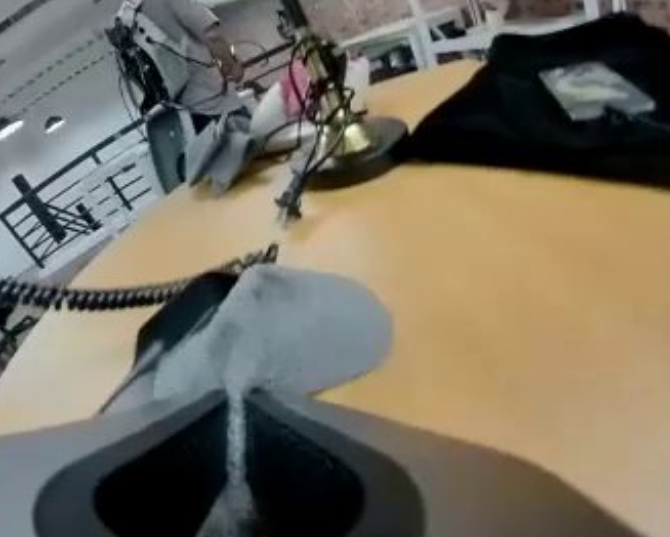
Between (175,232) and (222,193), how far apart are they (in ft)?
0.290

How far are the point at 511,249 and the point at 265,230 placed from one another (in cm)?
19.2

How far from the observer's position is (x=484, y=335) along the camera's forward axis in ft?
0.466

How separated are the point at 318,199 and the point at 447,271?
150 mm

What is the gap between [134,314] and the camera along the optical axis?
229mm

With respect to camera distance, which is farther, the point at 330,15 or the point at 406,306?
the point at 330,15

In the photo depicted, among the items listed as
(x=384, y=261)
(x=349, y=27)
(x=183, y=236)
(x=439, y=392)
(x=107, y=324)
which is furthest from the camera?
(x=349, y=27)

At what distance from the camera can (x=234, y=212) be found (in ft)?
1.078

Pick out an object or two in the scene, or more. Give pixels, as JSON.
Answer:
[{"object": "cloth", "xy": [277, 326]}]

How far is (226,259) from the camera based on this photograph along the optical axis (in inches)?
10.12

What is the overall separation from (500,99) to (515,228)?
192 millimetres

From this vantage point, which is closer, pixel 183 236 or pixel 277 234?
pixel 277 234

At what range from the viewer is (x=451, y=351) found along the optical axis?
140mm

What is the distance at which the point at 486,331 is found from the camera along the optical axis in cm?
14.3

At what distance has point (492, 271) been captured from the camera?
0.551 ft

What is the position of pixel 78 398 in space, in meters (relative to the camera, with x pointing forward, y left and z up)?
(0.166, 0.178, -0.103)

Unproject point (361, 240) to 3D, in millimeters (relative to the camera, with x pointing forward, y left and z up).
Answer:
(221, -19, 19)

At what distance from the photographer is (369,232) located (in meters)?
0.226
